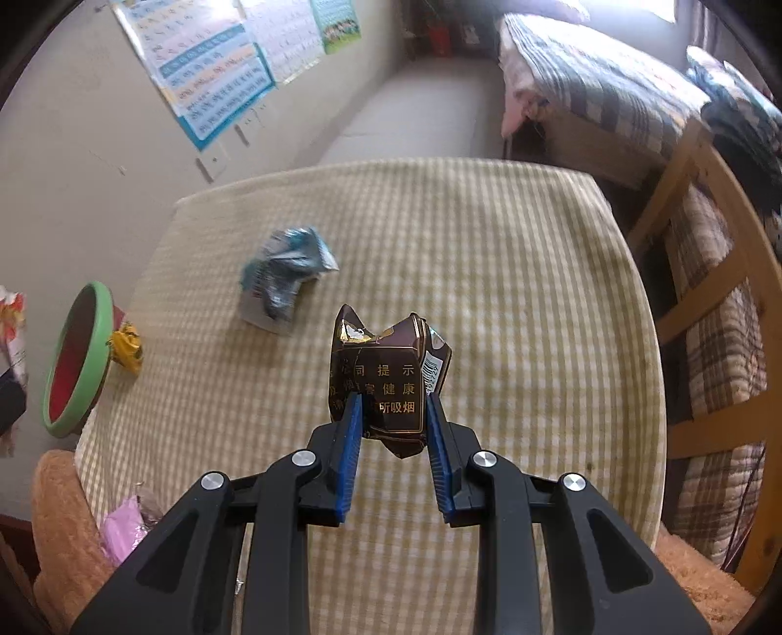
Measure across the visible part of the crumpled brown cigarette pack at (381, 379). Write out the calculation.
Real size ≈ 5.3 cm
Endpoints: (365, 438), (398, 322)
Size in the image = sqrt((398 - 365)^2 + (438 - 322)^2) = 121 px
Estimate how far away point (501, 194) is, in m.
0.245
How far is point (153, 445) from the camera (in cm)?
19.8
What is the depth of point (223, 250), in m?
0.276
